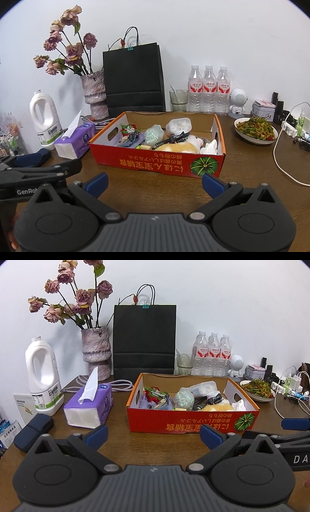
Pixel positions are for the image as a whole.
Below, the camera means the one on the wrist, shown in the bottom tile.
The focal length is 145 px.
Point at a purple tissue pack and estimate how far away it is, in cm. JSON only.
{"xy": [91, 409], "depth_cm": 30.0}
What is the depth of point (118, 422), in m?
0.36
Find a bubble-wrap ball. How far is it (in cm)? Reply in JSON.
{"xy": [184, 395], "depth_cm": 39.3}
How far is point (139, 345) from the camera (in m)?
0.55
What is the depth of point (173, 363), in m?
0.57
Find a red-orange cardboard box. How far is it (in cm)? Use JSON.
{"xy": [193, 425], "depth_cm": 30.7}
